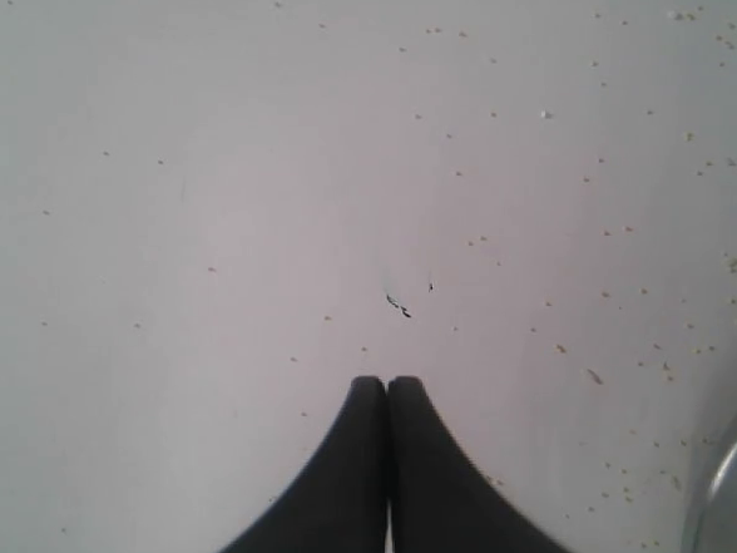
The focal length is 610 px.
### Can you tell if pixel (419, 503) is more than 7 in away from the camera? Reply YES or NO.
NO

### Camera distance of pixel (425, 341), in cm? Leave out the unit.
27.1

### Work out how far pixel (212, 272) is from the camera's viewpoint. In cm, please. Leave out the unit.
27.8

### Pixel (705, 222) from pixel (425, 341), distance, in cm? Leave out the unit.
12.9

